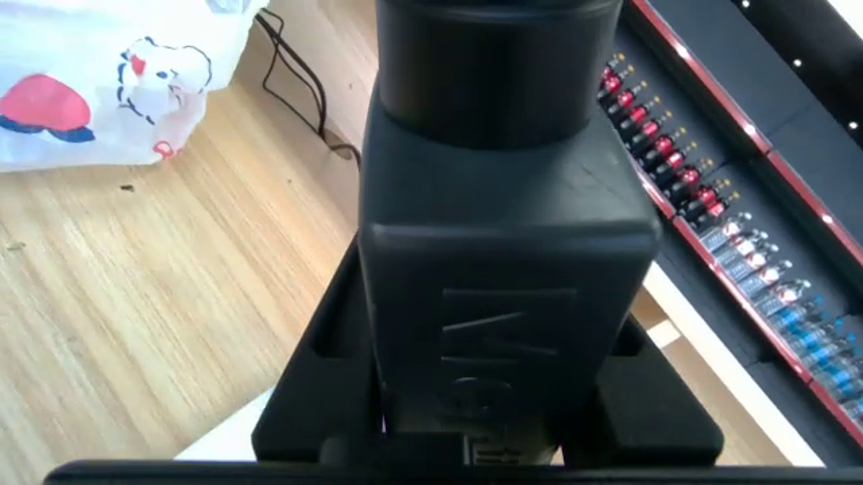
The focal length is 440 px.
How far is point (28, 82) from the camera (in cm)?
17.1
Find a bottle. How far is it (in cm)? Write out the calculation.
Position in the image: (718, 236)
Opposite edges: (703, 246), (750, 213)
Apparent span = √((750 − 703)² + (246 − 213)²) = 57 px
Actual span ≈ 21.7 cm
Depth = focal length × actual span ÷ apparent span = 440 × 21.7 ÷ 57 = 167.5 cm
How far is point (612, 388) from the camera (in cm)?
7.4
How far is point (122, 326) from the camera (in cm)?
18.0
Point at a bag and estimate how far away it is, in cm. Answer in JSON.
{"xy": [115, 65], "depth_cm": 20.5}
